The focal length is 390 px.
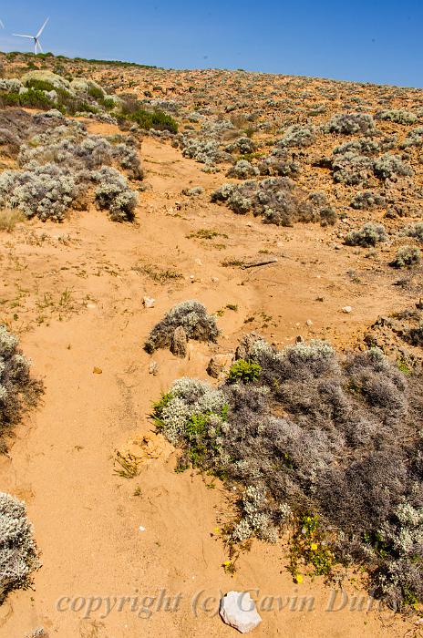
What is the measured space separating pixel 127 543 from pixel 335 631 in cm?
229

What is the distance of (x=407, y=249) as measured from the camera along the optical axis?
1075cm

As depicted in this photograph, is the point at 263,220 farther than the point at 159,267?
Yes

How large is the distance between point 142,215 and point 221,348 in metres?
7.80

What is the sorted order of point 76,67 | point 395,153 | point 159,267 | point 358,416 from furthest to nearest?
1. point 76,67
2. point 395,153
3. point 159,267
4. point 358,416

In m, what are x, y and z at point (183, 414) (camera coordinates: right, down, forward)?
(-0.41, 1.40, 5.72)

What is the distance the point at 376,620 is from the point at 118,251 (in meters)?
9.71

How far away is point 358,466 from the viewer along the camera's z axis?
4855mm

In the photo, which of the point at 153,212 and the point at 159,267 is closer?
the point at 159,267

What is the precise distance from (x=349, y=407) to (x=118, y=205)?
992cm

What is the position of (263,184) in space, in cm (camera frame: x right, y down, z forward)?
(208, -543, 1572)

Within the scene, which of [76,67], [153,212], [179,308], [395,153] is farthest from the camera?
[76,67]

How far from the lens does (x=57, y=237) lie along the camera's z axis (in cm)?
1089

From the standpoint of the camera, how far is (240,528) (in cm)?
448

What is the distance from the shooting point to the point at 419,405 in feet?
18.7

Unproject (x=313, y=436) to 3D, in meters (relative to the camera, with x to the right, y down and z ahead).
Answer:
(1.38, 1.59, 5.27)

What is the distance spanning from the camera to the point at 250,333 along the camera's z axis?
7594 mm

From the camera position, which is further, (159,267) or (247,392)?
(159,267)

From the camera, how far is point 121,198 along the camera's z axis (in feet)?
41.4

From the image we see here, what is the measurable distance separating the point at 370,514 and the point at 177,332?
4.25 metres

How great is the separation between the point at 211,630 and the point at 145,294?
22.0 ft

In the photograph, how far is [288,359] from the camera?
648 cm

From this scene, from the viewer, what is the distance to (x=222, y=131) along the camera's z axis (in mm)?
25656
